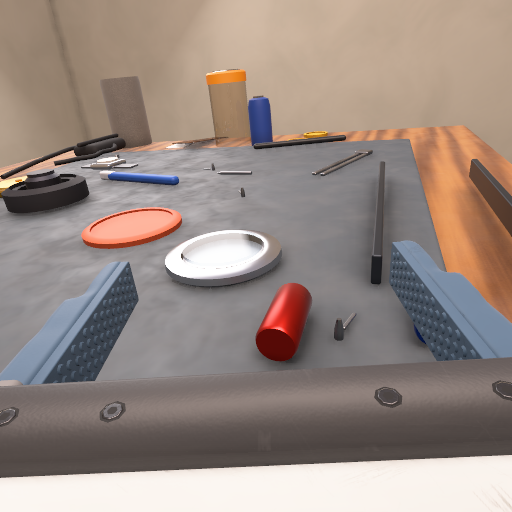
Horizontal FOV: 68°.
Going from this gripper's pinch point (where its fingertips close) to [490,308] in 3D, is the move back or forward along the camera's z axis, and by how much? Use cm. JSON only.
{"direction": "back", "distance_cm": 5.5}

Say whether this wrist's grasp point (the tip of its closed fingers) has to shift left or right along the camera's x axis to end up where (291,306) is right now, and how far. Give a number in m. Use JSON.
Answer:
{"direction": "right", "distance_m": 0.020}

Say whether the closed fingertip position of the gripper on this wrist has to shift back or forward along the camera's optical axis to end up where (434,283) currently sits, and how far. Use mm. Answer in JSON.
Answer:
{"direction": "back", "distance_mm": 39}

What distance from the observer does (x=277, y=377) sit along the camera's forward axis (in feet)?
0.24

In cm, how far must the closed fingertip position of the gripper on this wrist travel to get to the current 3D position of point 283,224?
27.4

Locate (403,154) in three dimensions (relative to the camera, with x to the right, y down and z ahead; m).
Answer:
(0.274, -0.188, 0.699)

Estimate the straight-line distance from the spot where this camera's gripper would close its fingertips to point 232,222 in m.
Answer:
0.30

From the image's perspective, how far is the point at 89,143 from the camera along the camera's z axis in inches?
42.59

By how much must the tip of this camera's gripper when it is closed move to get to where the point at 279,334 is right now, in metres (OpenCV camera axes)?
(0.012, 0.038, 0.052)

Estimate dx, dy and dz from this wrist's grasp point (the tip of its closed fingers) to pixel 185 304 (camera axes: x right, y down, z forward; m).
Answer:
(-0.057, 0.031, 0.132)

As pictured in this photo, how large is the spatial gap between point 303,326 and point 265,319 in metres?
0.03

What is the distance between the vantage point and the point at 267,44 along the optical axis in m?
2.31

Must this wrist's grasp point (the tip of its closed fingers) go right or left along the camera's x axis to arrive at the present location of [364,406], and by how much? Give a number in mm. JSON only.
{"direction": "right", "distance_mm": 17}

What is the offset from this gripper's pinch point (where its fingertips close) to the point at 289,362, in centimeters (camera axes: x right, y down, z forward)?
(1.8, 5.7, 6.1)

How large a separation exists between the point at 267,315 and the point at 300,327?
0.02m

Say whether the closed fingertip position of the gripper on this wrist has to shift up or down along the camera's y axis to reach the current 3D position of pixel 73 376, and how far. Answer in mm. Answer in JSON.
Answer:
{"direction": "down", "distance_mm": 29}

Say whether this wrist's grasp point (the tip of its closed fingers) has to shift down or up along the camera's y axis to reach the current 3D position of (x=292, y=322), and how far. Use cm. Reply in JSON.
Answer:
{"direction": "down", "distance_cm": 3.2}

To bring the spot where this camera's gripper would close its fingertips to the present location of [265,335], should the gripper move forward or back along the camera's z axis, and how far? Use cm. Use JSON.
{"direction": "forward", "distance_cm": 5.6}

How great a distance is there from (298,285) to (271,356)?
0.178 feet

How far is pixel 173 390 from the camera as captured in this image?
73 mm
